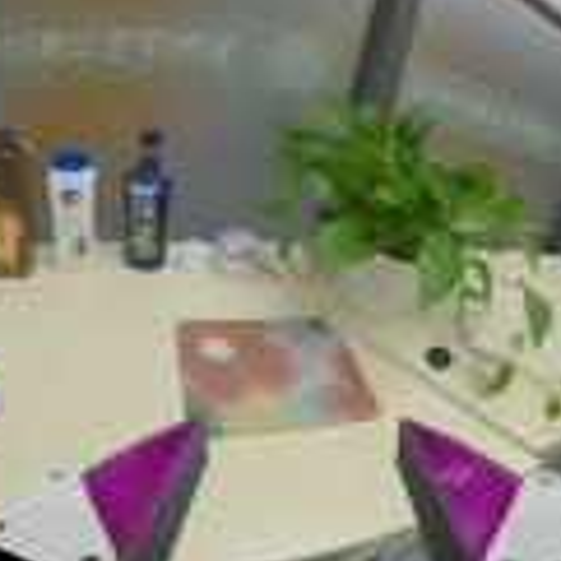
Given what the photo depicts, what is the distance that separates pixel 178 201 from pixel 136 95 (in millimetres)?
246

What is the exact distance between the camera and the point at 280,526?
0.363 m

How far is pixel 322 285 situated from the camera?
29.76 inches

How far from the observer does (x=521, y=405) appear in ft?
1.849

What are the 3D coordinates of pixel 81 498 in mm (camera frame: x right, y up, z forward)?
(-54, -59, 88)

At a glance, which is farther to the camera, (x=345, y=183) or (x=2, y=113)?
(x=2, y=113)

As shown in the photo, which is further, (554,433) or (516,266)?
(516,266)

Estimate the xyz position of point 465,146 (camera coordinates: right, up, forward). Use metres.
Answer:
(0.478, 0.349, 0.935)

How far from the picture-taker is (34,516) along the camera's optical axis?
0.074 m

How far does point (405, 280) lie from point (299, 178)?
0.240m

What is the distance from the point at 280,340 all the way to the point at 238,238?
0.656 ft

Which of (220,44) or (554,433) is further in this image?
(220,44)

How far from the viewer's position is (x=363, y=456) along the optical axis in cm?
45.5

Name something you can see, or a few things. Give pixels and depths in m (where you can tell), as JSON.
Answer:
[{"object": "cream table", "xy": [62, 452], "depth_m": 0.374}, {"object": "blue bottle", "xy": [146, 201], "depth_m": 0.607}, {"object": "white bottle", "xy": [71, 206], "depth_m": 0.570}, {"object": "smaller plant", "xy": [512, 322], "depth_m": 0.770}, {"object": "leafy potted plant", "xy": [401, 197]}]

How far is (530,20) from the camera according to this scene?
2.440 feet

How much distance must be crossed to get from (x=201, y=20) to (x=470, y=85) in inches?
25.35

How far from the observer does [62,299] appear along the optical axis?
57.9 cm

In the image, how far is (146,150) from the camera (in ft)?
1.915
